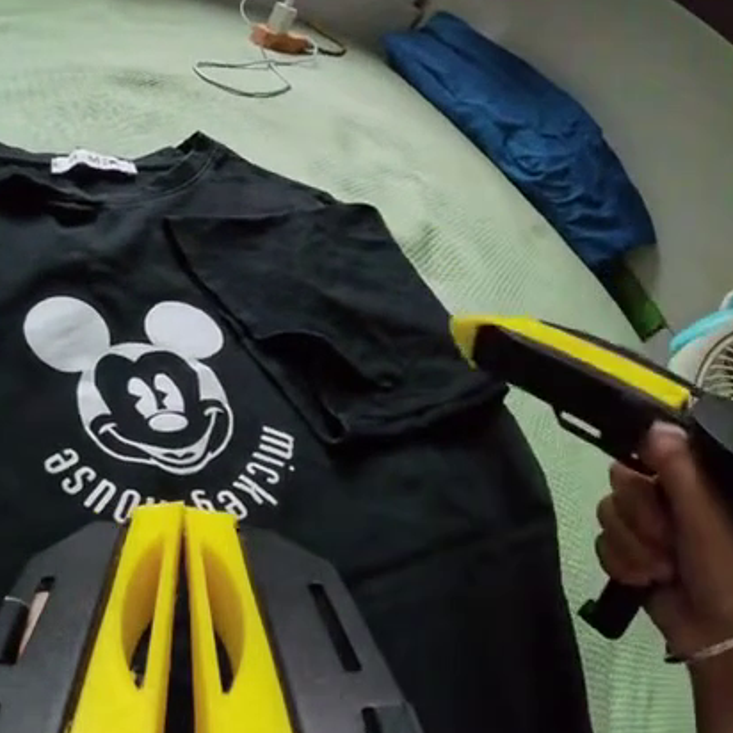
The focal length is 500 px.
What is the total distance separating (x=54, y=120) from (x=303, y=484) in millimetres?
429

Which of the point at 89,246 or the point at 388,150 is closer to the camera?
the point at 89,246

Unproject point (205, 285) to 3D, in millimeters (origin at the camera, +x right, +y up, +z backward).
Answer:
(-105, 59, -335)

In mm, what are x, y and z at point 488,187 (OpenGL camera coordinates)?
(240, 341, -964)

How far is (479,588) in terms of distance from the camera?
298mm

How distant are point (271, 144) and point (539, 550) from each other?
1.655 ft

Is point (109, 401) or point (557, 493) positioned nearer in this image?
point (109, 401)

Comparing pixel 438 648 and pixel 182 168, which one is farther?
pixel 182 168

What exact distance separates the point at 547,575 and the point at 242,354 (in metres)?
0.26

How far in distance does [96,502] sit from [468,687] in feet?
0.77

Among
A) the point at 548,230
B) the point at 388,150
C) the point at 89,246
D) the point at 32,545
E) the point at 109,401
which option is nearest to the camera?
the point at 32,545

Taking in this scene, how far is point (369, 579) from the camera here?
260 mm

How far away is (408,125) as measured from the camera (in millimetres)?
964

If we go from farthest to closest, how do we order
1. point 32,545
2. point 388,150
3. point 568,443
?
point 388,150 → point 568,443 → point 32,545

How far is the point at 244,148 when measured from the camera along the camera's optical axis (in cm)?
54.0

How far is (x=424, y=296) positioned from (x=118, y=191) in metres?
0.27

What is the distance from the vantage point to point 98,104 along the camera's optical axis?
473 mm

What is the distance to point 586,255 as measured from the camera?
1073 mm

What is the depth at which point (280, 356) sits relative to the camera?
1.084 feet

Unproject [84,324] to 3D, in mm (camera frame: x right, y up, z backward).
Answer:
(-157, 33, -261)

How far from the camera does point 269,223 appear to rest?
41.7 cm

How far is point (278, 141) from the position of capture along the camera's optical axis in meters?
0.60

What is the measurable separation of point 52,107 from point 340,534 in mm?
495
